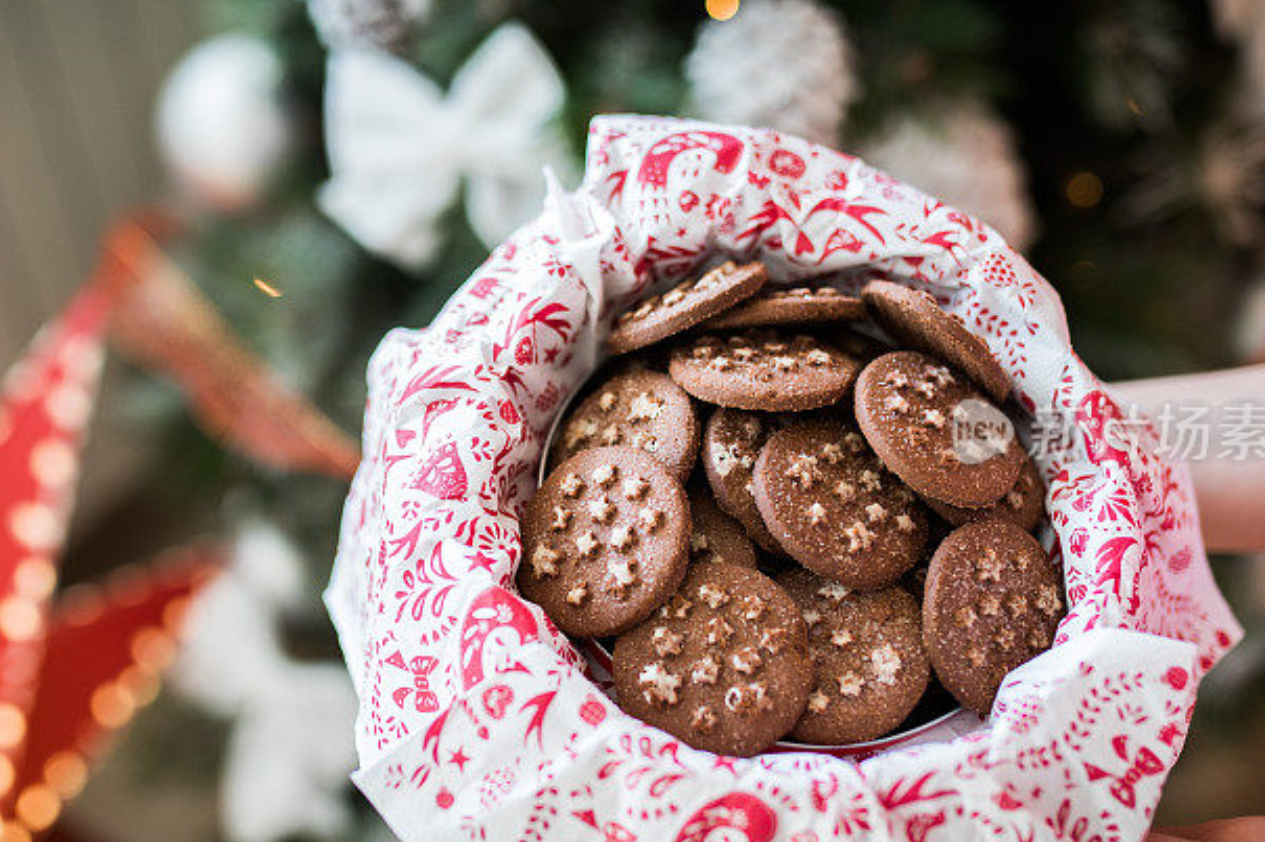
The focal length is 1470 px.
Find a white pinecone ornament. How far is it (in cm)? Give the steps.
Pixel: (960, 164)
Edge pixels: (889, 124), (1036, 212)
Span in pixels = √((1036 - 889)² + (212 - 124)²) = 171 px
True span ≈ 5.6 cm
Depth = focal length · true span / span in pixels = 1470 · 5.6 / 171 = 48.1 cm
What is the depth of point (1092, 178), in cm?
58.0
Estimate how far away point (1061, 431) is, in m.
0.377
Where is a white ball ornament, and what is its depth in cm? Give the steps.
Pixel: (224, 122)
Edge pixels: (218, 209), (231, 34)
Span in pixels = √((231 - 218)² + (209 - 34)²) = 175 px
True span ≈ 6.6 cm
Depth = focal length · true span / span in pixels = 1470 · 6.6 / 175 = 55.4 cm
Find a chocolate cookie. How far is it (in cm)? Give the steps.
Pixel: (718, 663)
Edge pixels: (619, 696), (806, 634)
Span in pixels = √((806 - 619)² + (696 - 634)²) = 197 px
True span ≈ 4.8 cm
Depth = focal length · true span / span in pixels = 1470 · 4.8 / 197 = 35.8 cm
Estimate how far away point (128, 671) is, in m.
0.578
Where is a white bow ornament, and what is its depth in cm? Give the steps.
Pixel: (270, 705)
Edge pixels: (237, 538), (295, 834)
Span in pixels = √((295 - 237)² + (834 - 538)²) = 302 px
True span ≈ 12.3 cm
Depth = focal length · true span / span in pixels = 1470 · 12.3 / 302 = 59.9 cm
